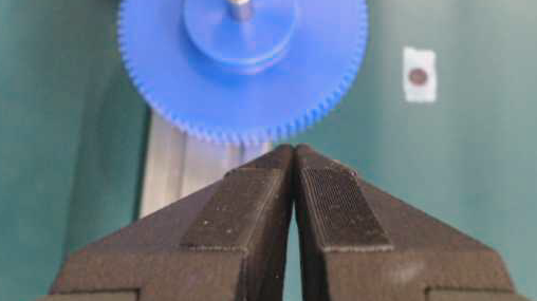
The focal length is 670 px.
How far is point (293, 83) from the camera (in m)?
0.325
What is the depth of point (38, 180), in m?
0.363
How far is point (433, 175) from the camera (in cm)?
36.7
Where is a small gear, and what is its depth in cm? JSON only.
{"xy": [244, 13], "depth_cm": 31.4}
